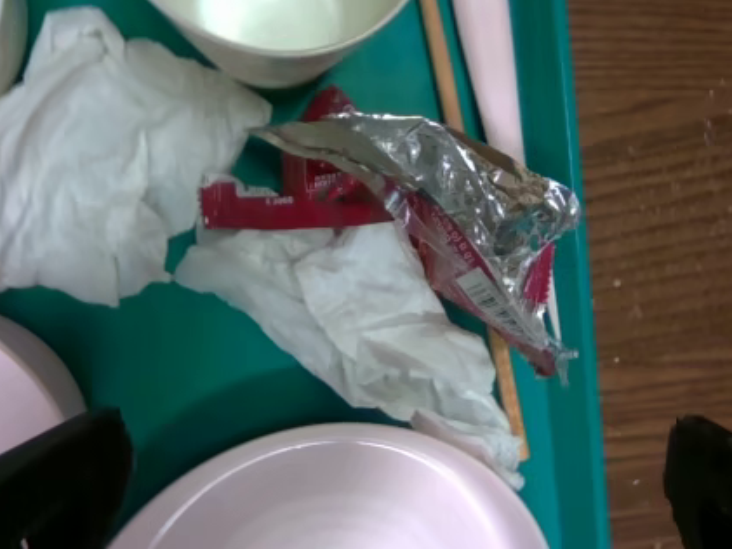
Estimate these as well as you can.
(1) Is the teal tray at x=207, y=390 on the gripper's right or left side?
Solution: left
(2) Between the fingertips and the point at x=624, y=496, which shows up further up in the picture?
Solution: the fingertips
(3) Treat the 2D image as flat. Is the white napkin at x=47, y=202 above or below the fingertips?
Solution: above
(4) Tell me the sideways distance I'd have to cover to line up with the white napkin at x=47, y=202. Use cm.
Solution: 10.6 to the left
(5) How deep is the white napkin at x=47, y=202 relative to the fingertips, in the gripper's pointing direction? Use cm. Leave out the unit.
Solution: 8.7
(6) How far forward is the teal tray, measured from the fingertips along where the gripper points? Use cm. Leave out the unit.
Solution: 9.4
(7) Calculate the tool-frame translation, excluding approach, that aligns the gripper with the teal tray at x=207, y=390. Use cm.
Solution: 7.1 to the left, 7.3 down
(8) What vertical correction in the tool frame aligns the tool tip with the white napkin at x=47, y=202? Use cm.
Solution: 0.7 up
